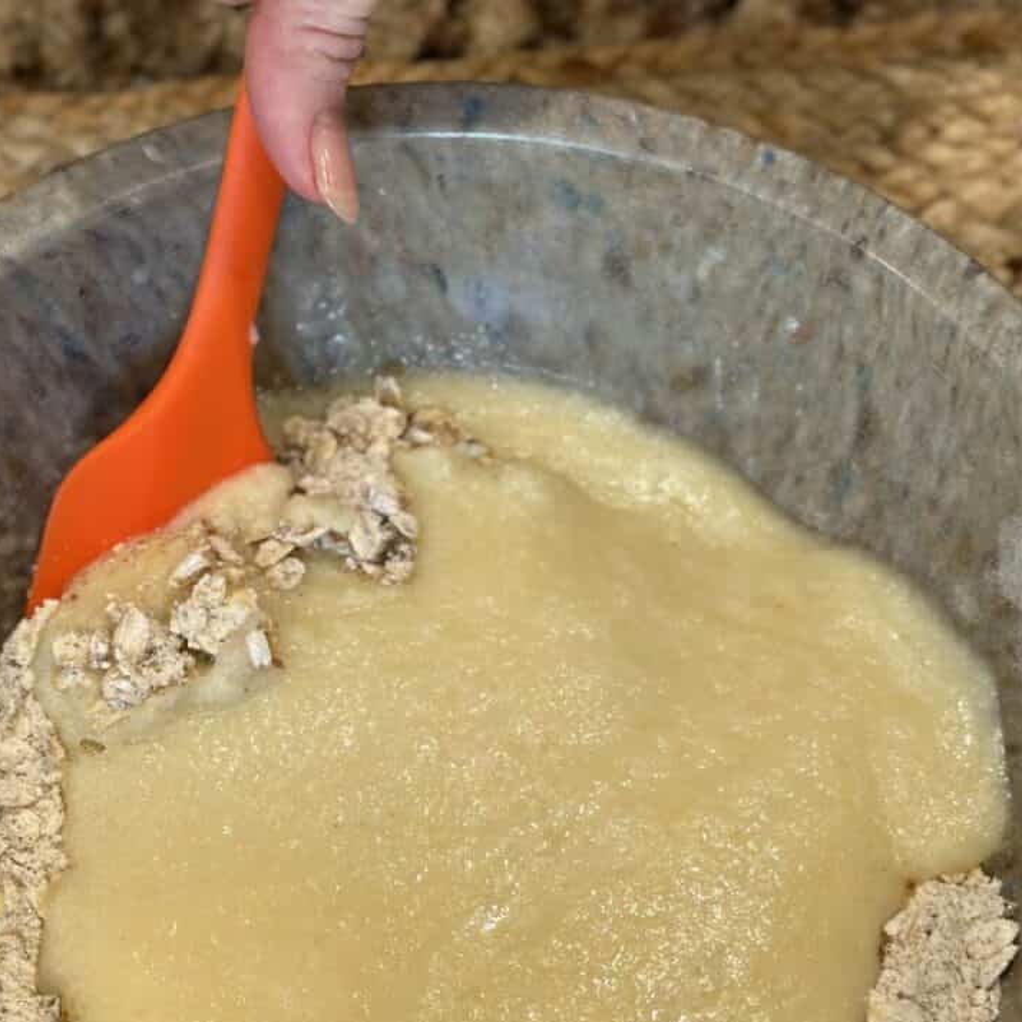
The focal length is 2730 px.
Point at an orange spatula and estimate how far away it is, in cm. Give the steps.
Position in the image: (185, 396)
Endpoints: (32, 608), (278, 177)
Size in the image = sqrt((278 - 32)^2 + (608 - 177)^2) = 496 px
Real size ≈ 10.0 cm
Depth = focal length * real size / size in the image = 2730 * 10.0 / 496 = 55.0 cm
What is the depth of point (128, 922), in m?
0.51
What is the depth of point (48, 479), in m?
0.56
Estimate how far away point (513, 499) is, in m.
0.55
